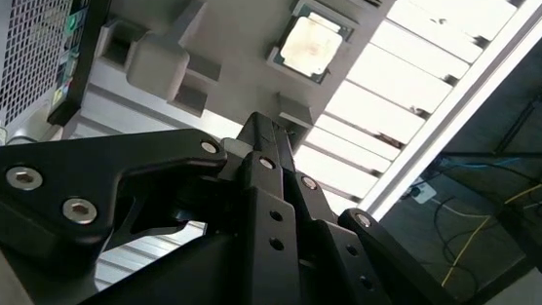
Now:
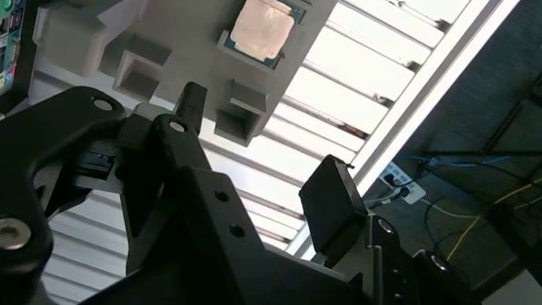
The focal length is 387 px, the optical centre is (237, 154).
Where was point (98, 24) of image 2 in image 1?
[183, 52]
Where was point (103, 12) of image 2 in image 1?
[181, 37]
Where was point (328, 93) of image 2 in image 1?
[367, 105]
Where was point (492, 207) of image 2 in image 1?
[502, 207]
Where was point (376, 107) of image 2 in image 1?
[413, 118]
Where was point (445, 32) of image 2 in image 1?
[483, 49]
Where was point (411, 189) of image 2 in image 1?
[422, 189]
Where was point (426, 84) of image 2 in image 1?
[462, 97]
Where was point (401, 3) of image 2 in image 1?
[442, 20]
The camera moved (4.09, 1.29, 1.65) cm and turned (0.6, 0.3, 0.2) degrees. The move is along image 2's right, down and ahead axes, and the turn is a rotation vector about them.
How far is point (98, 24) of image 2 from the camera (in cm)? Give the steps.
In image 1: (183, 52)
Lens distortion: small
Without the rotation = (183, 52) rotated by (-0.6, -0.3, -0.2) degrees = (181, 56)
Disparity in x = 181 - 98 = 83 px
Pixels from centre = 181 - 237 = -56 px
Depth = (focal length · move right - pixels from centre · move ahead) / disparity = (387 · 4.09 - (-56) · 1.65) / 83 = (1582.83 - (-92.4)) / 83 = 1675.23 / 83 = 20.2 cm
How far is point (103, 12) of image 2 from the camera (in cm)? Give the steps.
In image 1: (181, 37)
Lens distortion: small
Without the rotation = (181, 37) rotated by (-0.6, -0.3, -0.2) degrees = (179, 42)
Disparity in x = 179 - 103 = 76 px
Pixels from centre = 179 - 237 = -58 px
Depth = (focal length · move right - pixels from centre · move ahead) / disparity = (387 · 4.09 - (-58) · 1.65) / 76 = (1582.83 - (-95.7)) / 76 = 1678.53 / 76 = 22.1 cm
